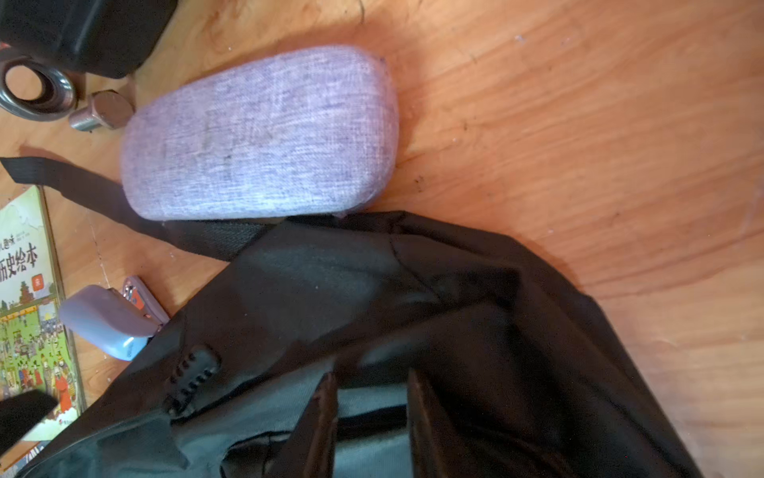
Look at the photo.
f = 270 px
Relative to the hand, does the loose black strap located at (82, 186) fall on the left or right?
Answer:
left
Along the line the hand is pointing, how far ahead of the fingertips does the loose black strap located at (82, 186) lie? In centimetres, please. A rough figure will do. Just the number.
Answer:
16
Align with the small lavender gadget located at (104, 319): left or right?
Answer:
left
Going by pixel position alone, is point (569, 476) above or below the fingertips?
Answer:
below
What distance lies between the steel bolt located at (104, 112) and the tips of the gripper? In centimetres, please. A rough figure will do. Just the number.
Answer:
23
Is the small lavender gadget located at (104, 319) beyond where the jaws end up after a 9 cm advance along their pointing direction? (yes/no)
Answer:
no
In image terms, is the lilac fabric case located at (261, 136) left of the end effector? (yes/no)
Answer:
yes
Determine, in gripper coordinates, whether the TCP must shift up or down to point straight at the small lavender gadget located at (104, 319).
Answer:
down
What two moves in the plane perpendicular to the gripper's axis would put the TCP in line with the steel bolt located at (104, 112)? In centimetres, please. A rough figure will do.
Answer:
18 to the left / 7 up
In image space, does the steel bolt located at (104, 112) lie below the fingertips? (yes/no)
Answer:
no
